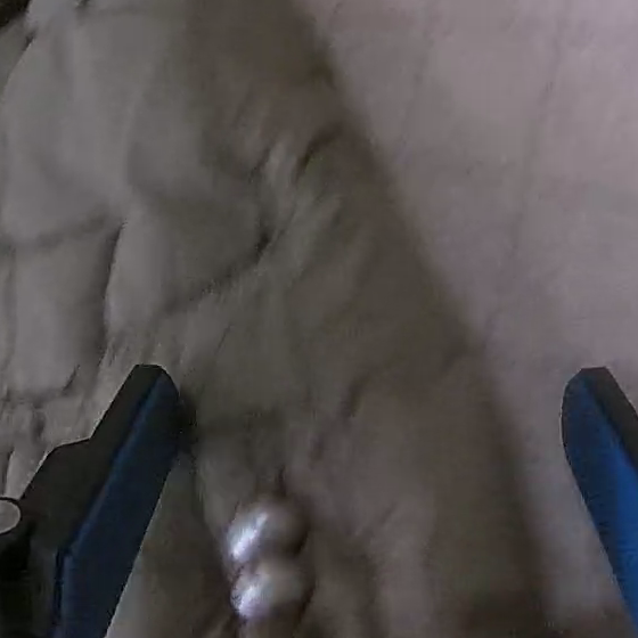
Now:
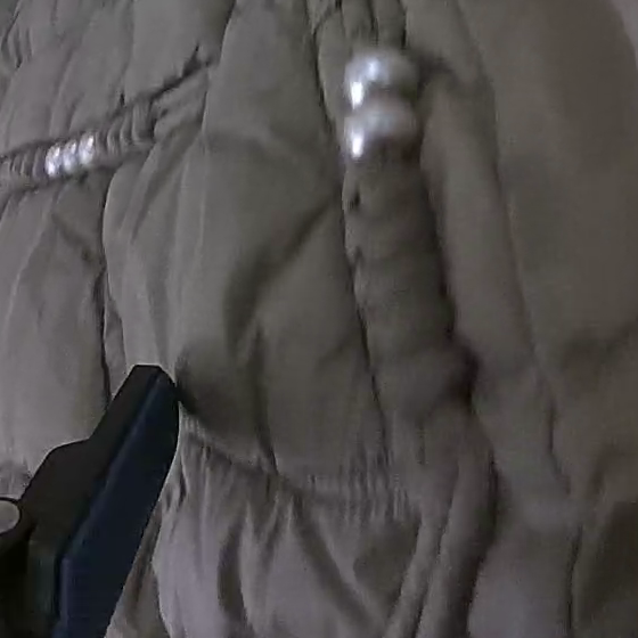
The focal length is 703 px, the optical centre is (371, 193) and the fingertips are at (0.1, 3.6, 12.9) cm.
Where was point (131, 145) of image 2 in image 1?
[23, 436]
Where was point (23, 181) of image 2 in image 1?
out of view
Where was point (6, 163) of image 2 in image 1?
out of view
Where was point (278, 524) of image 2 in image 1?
out of view
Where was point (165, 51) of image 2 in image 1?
[46, 356]
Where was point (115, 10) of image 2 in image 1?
out of view
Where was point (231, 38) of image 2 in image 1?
[107, 374]
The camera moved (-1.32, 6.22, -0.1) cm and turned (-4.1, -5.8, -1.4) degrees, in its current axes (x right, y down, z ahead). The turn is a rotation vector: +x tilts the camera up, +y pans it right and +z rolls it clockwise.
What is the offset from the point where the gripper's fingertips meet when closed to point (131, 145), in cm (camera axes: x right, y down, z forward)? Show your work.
Same point in image 1: (23, 436)
Lens distortion: too large to triangulate
Estimated depth ~ 16.8 cm
Right of the camera ~ -6.0 cm
Down from the camera ~ -1.2 cm
Offset = (right, down, depth) - fingertips = (-6.0, -1.2, 16.8) - (0.1, 3.6, 12.9) = (-6.1, -4.8, 3.9) cm
Between the fingers? no
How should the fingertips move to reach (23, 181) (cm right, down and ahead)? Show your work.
Same point in image 1: out of view, so can't triangulate
Estimated depth ~ 20.9 cm
Right of the camera ~ -11.4 cm
Down from the camera ~ -0.4 cm
Offset = (right, down, depth) - fingertips = (-11.4, -0.4, 20.9) - (0.1, 3.6, 12.9) = (-11.5, -4.0, 8.0) cm
Between the fingers? no
